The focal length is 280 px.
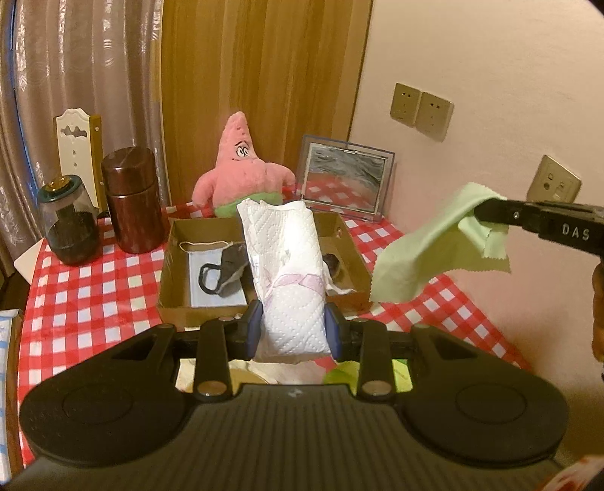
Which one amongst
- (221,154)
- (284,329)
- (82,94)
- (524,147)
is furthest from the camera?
(82,94)

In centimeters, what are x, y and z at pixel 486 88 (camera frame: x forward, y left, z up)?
(36.7, -34.7, 27.4)

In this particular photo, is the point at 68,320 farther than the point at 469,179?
No

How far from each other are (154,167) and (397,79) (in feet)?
1.86

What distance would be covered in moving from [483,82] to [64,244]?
0.85m

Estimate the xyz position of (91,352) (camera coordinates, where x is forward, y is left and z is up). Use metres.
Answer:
(0.327, 0.317, -0.177)

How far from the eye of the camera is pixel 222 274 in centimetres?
43.9

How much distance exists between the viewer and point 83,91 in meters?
0.92

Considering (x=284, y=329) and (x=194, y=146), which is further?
(x=194, y=146)

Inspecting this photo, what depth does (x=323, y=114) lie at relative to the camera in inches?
27.19

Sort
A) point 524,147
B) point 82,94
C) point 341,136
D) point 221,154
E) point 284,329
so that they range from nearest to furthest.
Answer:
point 284,329 → point 524,147 → point 221,154 → point 341,136 → point 82,94

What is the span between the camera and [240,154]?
57.2 cm

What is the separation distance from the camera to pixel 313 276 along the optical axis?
160mm

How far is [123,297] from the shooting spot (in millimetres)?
424

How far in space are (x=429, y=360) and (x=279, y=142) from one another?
2.250 feet

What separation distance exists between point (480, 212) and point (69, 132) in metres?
1.28

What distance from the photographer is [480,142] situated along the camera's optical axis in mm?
418

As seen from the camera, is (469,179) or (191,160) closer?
(469,179)

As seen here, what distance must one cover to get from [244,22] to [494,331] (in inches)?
31.95

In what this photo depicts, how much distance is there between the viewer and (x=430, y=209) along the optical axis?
57.2 cm

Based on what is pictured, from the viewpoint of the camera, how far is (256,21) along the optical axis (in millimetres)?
464

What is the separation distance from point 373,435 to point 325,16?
73.5 cm

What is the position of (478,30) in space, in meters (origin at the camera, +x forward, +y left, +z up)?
(0.326, -0.341, 0.387)
